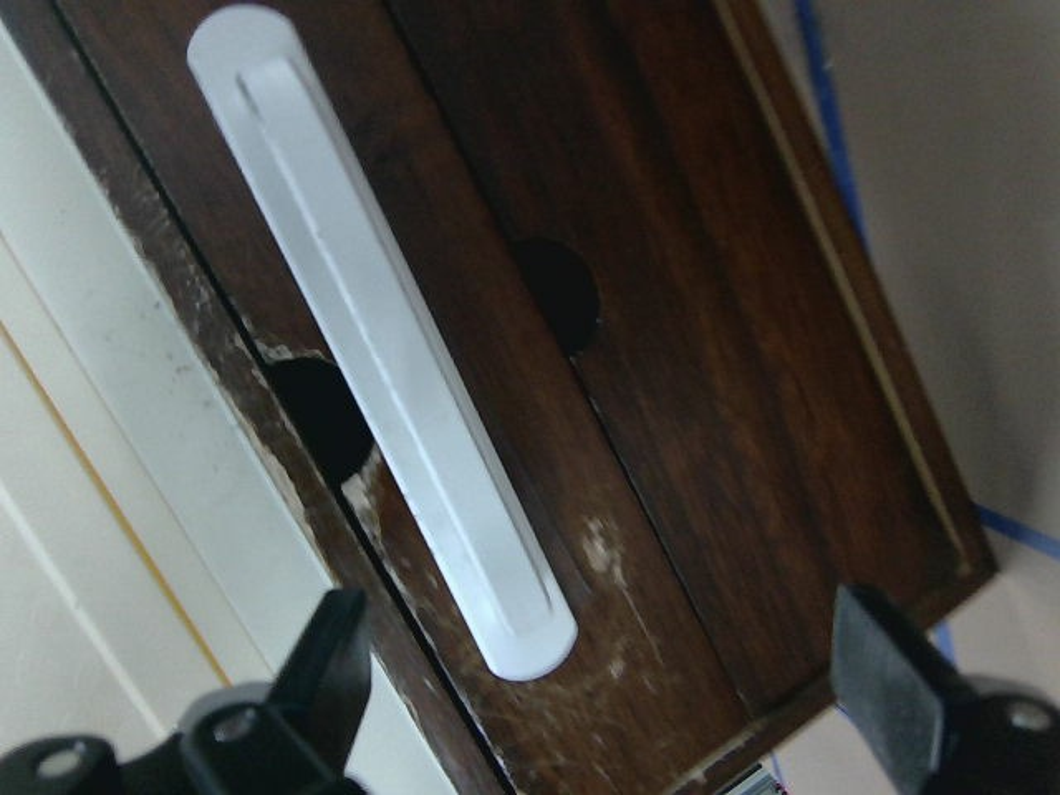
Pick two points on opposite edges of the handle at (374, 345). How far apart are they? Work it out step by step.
Actual size ≈ 2.7 cm
Endpoints: (339, 363), (431, 317)
Apparent size = sqrt((431 - 339)^2 + (363 - 317)^2) = 103 px
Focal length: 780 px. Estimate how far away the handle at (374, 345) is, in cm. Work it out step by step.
Depth = focal length * actual size / apparent size = 780 * 2.7 / 103 = 20.4 cm
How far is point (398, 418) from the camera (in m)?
0.205
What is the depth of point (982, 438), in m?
0.272
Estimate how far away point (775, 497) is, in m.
0.266
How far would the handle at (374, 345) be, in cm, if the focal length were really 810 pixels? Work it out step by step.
Depth = focal length * actual size / apparent size = 810 * 2.7 / 103 = 21.2 cm
